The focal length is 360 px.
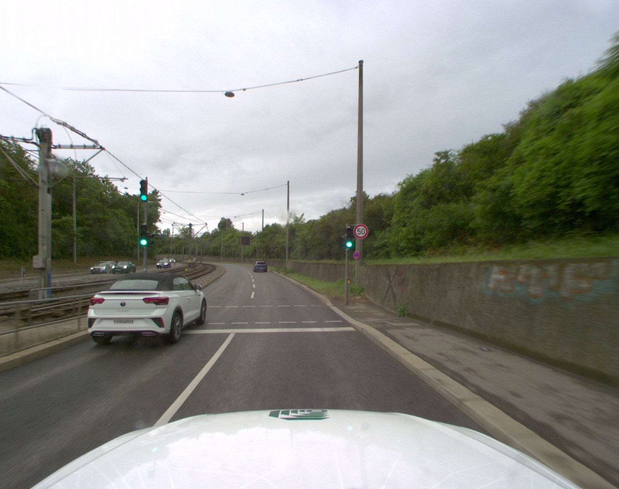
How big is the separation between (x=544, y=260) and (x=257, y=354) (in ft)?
16.4

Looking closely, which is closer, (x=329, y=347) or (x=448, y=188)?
(x=329, y=347)

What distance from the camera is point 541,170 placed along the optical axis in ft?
24.9

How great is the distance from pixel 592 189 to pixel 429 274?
14.0ft

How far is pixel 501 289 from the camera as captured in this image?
6.70 metres

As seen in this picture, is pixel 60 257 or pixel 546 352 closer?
pixel 546 352

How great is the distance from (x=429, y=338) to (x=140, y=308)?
5641 mm

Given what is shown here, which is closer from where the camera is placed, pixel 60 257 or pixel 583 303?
pixel 583 303

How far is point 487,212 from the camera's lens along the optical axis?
1001 cm

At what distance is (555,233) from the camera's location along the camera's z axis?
26.8ft

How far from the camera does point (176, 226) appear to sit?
1875 inches

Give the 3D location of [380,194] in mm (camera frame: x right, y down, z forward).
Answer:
(3981, -2724, 20638)

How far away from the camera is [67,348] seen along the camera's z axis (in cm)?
688

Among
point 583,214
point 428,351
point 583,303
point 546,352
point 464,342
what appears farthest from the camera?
point 583,214

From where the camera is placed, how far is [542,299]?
564 centimetres

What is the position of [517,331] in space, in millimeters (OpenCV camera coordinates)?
(3504, 1463, 6107)

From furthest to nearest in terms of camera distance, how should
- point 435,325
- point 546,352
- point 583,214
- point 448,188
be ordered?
1. point 448,188
2. point 435,325
3. point 583,214
4. point 546,352

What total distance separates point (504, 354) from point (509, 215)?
5255 mm

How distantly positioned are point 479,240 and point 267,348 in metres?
7.99

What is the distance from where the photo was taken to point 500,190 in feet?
29.8

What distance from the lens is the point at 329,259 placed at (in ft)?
87.2

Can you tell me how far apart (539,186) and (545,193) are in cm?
29

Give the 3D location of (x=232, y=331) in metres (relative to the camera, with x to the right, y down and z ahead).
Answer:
(-1.94, 2.18, 8.75)
